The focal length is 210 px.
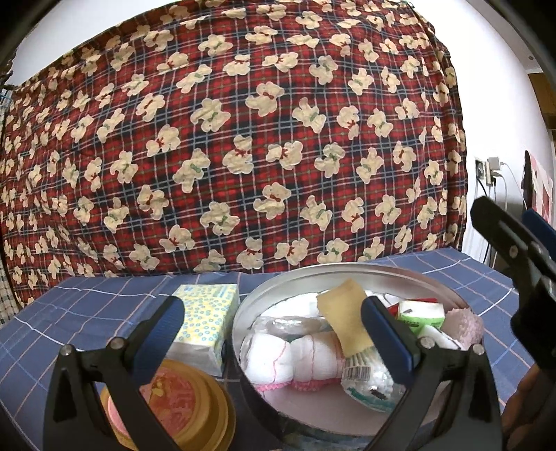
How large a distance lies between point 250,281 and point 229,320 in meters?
0.170

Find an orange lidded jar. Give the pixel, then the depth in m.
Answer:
(181, 406), 0.103 m

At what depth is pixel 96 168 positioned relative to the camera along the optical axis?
0.338 m

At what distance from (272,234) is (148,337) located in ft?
1.252

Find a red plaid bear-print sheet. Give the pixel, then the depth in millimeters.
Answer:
(243, 138), 372 millimeters

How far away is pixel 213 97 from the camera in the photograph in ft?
1.105

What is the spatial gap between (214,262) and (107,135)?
386 millimetres

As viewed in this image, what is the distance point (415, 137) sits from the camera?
15.82 inches

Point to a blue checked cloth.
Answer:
(87, 305)

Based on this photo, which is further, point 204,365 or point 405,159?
point 405,159

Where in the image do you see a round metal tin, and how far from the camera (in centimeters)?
(243, 312), 22.4 centimeters

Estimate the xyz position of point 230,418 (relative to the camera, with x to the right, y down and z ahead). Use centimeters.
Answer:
(-3.0, 12.9, 10.9)

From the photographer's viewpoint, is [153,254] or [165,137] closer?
[165,137]

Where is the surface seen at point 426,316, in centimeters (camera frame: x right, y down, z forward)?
(14.4, 7.4, 15.0)

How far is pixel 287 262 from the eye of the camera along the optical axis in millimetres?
471

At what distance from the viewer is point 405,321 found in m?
0.158

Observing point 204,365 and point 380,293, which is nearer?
point 204,365

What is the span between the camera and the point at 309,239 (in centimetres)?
46.1

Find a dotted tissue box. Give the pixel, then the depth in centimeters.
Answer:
(205, 319), 21.0 centimeters

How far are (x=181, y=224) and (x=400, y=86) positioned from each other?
641 mm

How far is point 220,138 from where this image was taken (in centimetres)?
36.4

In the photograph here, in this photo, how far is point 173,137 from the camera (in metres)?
0.349
